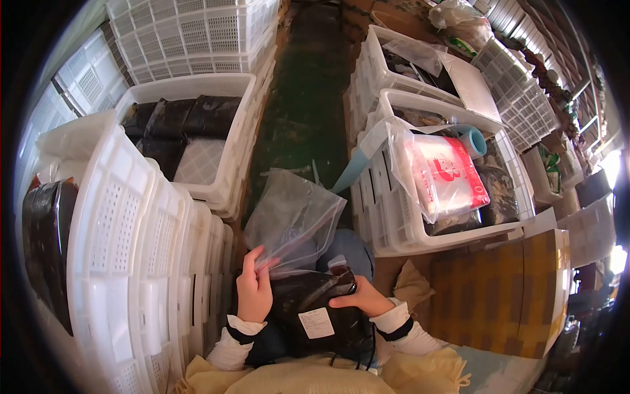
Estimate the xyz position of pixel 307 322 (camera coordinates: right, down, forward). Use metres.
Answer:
(-0.027, 0.213, 0.308)

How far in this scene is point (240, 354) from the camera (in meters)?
0.254

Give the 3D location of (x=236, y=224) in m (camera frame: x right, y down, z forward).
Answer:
(-0.308, 0.083, 0.673)

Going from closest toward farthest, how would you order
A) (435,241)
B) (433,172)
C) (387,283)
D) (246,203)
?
(435,241) → (433,172) → (387,283) → (246,203)

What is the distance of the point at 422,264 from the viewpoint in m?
0.721

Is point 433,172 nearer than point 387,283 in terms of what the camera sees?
Yes

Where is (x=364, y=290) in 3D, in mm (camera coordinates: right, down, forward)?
(74, 158, 329)

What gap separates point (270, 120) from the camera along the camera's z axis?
100.1 cm

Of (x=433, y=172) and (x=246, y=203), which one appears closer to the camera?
(x=433, y=172)

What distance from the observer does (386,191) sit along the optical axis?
1.547 feet

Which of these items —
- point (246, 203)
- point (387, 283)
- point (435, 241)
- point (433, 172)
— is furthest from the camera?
point (246, 203)

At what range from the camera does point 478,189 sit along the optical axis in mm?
402

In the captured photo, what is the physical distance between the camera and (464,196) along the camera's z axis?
1.256 feet

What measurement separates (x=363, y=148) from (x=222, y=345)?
1.736 ft

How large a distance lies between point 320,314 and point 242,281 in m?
0.144

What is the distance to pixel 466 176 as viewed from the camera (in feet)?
1.359

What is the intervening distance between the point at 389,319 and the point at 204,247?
378 mm

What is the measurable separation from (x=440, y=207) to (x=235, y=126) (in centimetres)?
50.7

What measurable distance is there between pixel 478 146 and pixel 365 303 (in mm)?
528

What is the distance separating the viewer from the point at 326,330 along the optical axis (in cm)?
31.0

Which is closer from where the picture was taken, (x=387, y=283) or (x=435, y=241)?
(x=435, y=241)

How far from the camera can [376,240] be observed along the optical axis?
526mm

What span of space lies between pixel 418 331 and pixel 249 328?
30.7 cm
